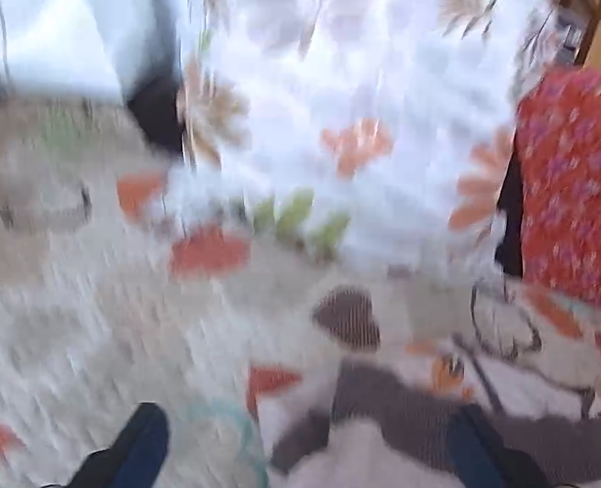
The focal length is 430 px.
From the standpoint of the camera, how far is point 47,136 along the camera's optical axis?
52.1cm

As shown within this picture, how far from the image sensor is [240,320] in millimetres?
370

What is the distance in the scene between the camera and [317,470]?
26.5cm

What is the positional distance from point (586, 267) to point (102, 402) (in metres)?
0.654

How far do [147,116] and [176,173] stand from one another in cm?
17.5

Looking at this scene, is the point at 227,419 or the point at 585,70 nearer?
the point at 227,419

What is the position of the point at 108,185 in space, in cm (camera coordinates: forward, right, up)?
(47.9, -23.2, 7.6)

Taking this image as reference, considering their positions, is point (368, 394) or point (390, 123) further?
point (390, 123)

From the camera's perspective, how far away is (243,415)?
0.293m

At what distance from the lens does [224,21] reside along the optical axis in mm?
474

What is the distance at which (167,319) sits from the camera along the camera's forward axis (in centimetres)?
34.8

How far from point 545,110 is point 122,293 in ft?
1.756

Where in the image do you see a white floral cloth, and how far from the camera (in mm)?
[350,106], 448 mm

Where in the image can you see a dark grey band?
[402,424]

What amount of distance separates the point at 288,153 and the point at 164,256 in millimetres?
170

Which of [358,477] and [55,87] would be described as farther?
[55,87]

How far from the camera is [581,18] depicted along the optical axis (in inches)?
20.86

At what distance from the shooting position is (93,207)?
43.7cm

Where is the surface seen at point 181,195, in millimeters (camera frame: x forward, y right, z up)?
(455, -131, 55)
